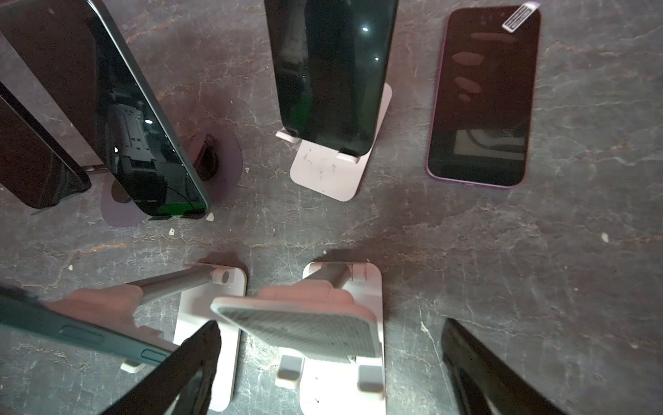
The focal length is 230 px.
<question>Find the real distance, not the image one, between the spot at pixel (558, 112) and the spot at pixel (352, 99).</question>
<answer>~17.4 centimeters.</answer>
<question>How far are the spot at pixel (527, 160) and the spot at pixel (101, 76) from each other?</question>
<answer>~30.5 centimeters.</answer>
<question>When you look at this picture and think about how far things are from the camera, which would you say is nearer, the spot at pixel (500, 307) or the spot at pixel (101, 76)?</question>
<answer>The spot at pixel (101, 76).</answer>
<question>If I'm looking through this camera, how far away is the spot at pixel (527, 160)?</question>
<answer>~18.3 centimeters.</answer>
<question>What's the z-distance of the spot at pixel (558, 112) from the camera?</question>
<answer>~18.4 centimeters.</answer>
<question>When you look at this photo, can you tell me which of the two, the spot at pixel (139, 196) or the spot at pixel (352, 99), is positioned farther away from the camera that took it?</question>
<answer>The spot at pixel (139, 196).</answer>
